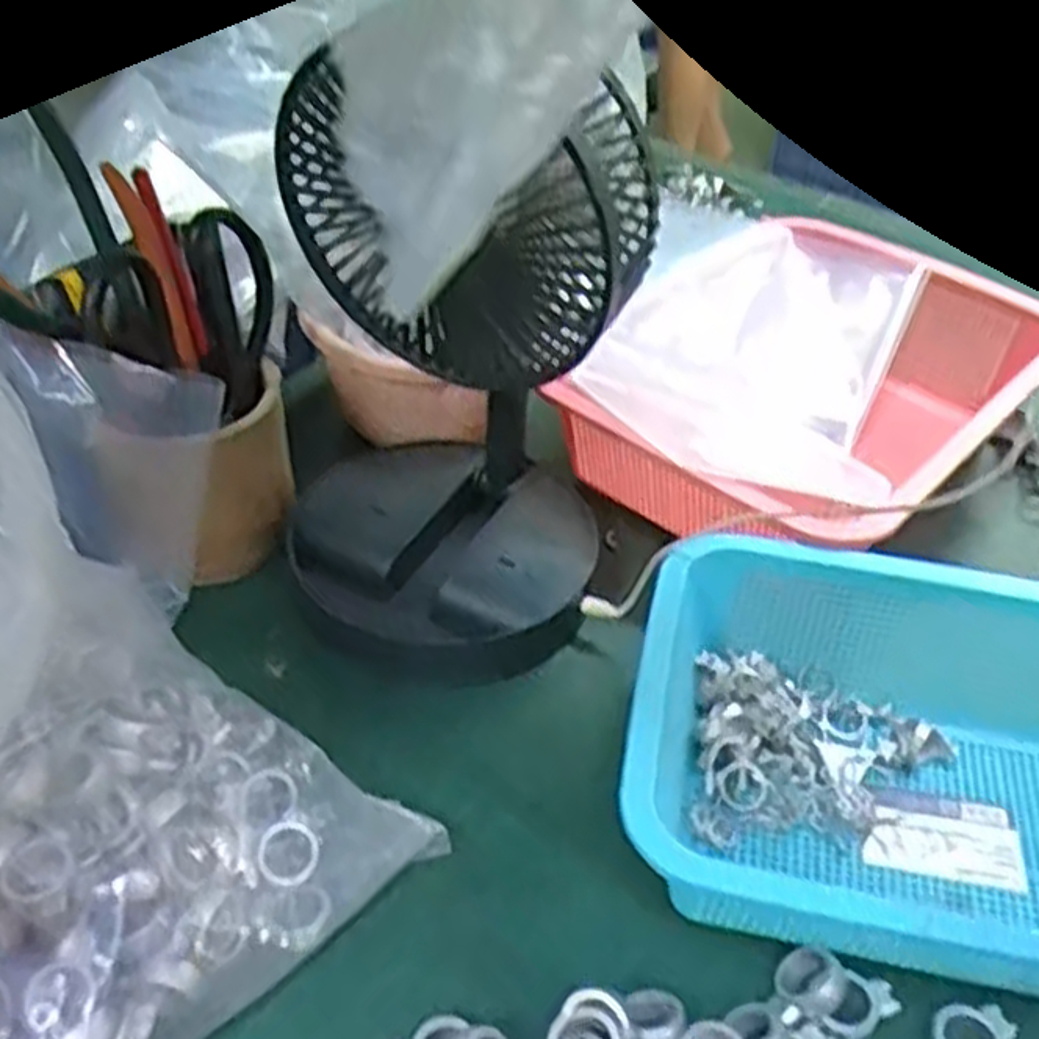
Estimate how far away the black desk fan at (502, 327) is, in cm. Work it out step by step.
Opposite edges: (330, 45), (330, 638)
Actual size ≈ 26.7 cm
Apparent size = 638 - 45 = 593 px
Focal length ≈ 1110 px
Depth = focal length × actual size / apparent size = 1110 × 26.7 / 593 = 50.0 cm
